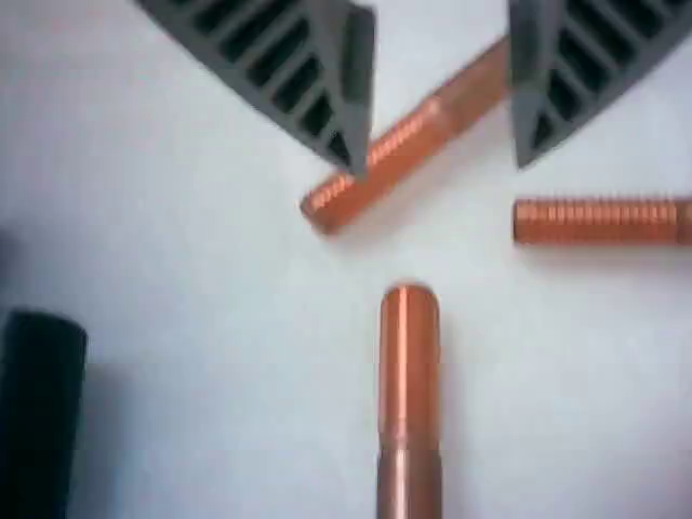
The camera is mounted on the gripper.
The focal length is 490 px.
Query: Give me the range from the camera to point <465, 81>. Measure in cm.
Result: 15.1
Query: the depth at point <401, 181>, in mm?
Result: 170
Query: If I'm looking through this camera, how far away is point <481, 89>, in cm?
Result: 15.2
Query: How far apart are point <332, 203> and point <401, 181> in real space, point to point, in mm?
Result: 25
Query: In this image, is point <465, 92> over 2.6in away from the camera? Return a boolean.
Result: True
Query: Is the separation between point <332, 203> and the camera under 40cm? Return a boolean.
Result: True
